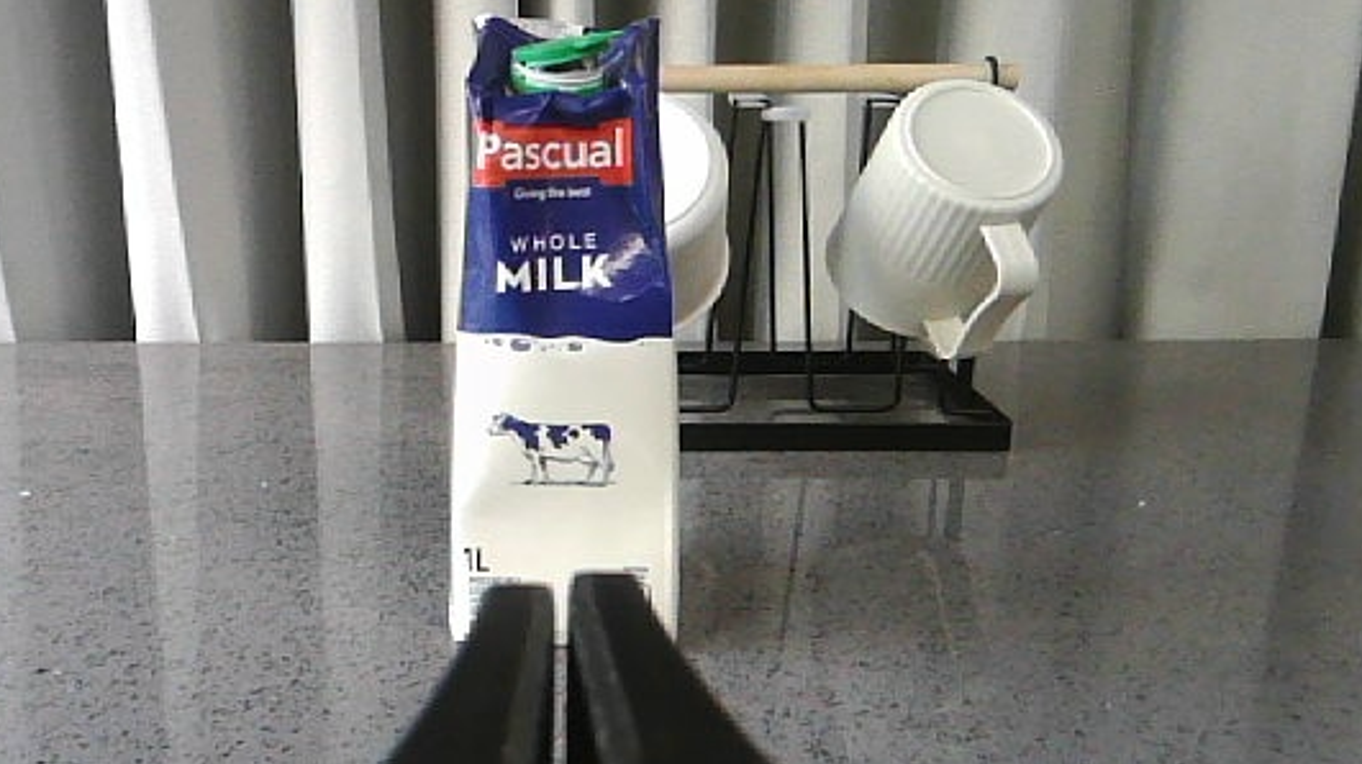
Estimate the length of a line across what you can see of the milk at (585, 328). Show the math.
True span ≈ 6.5 cm
Edges: (457, 328), (673, 328)
Span in the image = 673 − 457 = 216 px
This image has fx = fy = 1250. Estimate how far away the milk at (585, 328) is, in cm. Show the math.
Depth = focal length × true span ÷ span in the image = 1250 × 6.5 ÷ 216 = 37.6 cm
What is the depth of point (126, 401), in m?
0.675
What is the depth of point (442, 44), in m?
0.734
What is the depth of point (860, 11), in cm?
72.6
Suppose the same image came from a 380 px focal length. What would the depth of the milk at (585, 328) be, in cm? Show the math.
Depth = focal length × true span ÷ span in the image = 380 × 6.5 ÷ 216 = 11.4 cm
